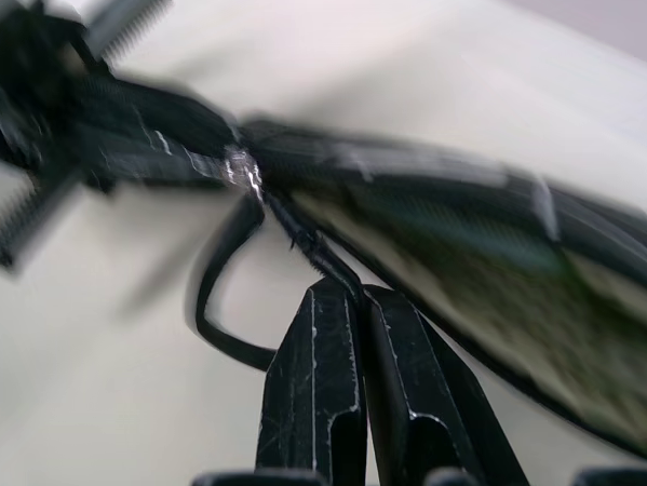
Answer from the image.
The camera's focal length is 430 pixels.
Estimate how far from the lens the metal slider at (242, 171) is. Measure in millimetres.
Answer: 108mm.
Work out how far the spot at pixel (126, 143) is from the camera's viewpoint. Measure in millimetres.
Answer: 124mm.
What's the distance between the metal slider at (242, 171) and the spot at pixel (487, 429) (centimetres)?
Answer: 7.8cm.
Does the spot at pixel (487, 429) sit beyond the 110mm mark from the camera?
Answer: No.
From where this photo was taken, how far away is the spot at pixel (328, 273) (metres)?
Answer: 0.088m.
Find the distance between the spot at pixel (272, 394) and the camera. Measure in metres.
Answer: 0.062m.
